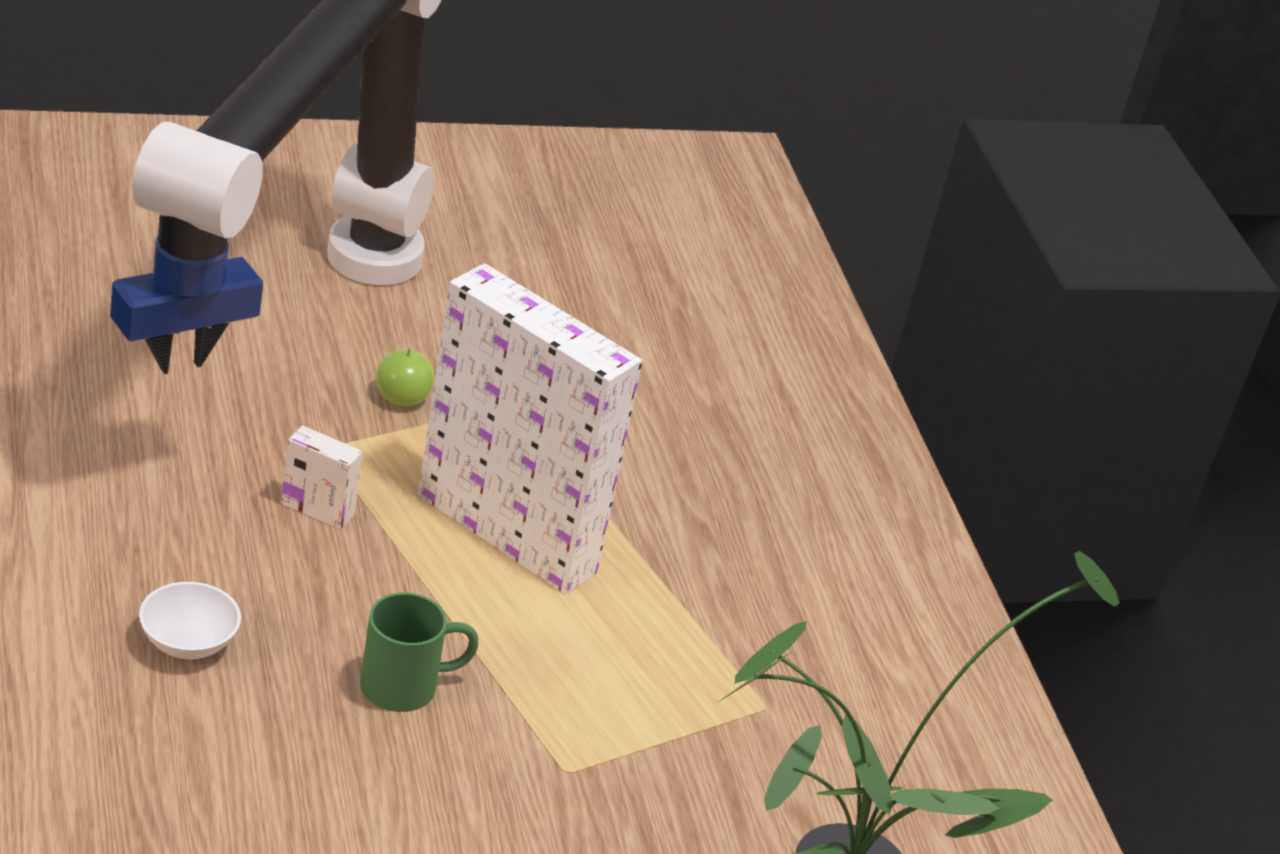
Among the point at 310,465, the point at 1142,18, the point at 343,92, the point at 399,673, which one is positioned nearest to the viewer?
the point at 399,673

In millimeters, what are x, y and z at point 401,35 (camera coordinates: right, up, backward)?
(-259, 424, -2719)

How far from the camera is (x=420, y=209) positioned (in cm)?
291.7

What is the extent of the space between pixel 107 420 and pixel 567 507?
1.712 feet

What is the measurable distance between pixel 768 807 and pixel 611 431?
471 millimetres

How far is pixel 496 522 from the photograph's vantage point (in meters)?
2.579

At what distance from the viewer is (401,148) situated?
2.834m

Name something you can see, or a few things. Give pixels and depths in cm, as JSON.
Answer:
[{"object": "bowl", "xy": [189, 619], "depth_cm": 243.0}, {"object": "box", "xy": [527, 426], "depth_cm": 249.0}]

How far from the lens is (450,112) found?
4888mm

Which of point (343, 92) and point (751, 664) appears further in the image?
point (343, 92)

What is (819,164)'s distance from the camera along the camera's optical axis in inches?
195.72

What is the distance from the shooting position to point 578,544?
8.269 ft

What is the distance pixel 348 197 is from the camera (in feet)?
9.455

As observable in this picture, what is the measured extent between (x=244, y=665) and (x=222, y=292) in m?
0.362

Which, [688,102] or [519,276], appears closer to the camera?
[519,276]

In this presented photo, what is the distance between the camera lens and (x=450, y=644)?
97.32 inches

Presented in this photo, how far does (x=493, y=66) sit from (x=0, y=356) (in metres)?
2.469

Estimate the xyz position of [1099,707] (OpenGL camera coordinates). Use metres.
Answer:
(0.702, -0.429, -3.834)
